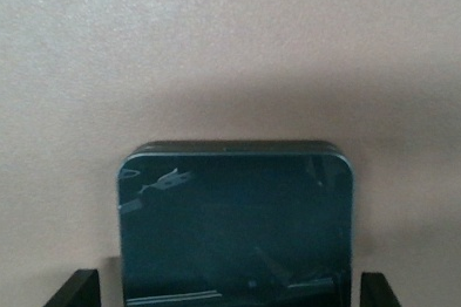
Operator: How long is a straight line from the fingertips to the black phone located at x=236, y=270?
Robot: 2.6 centimeters.
